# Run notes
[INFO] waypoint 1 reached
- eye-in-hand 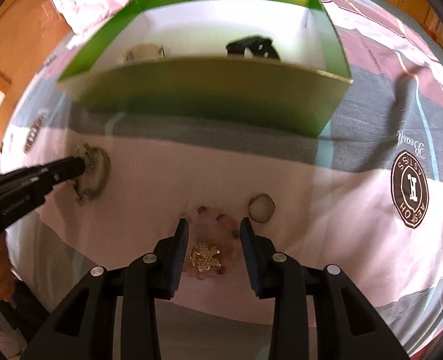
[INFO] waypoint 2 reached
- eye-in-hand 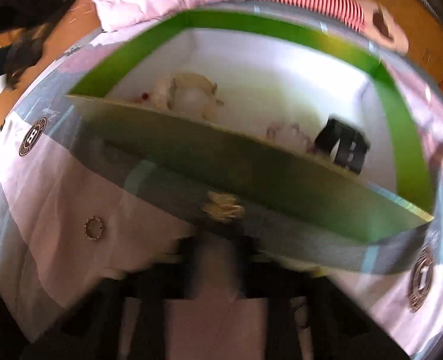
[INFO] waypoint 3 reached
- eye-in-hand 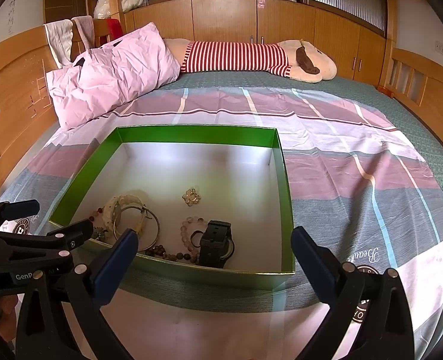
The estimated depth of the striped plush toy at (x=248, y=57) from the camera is 75.7 cm.
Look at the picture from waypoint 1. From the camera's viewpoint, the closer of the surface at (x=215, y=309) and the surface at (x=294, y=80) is the surface at (x=294, y=80).
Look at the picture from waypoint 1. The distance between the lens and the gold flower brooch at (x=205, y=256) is 12.9 cm.
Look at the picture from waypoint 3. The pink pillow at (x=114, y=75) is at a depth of 47.5 cm.
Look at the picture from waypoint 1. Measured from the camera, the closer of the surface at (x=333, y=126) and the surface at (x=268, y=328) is the surface at (x=268, y=328).
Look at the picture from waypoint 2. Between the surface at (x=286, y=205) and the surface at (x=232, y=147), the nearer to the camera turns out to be the surface at (x=232, y=147).
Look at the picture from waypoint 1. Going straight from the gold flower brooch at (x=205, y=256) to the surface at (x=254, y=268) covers 6.1 cm.
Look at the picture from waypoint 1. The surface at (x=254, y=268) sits 7.7 cm from the camera.
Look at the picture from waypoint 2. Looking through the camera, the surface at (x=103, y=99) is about 8.8 cm away.
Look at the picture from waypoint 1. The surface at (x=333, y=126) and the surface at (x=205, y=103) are 11.5 cm apart.
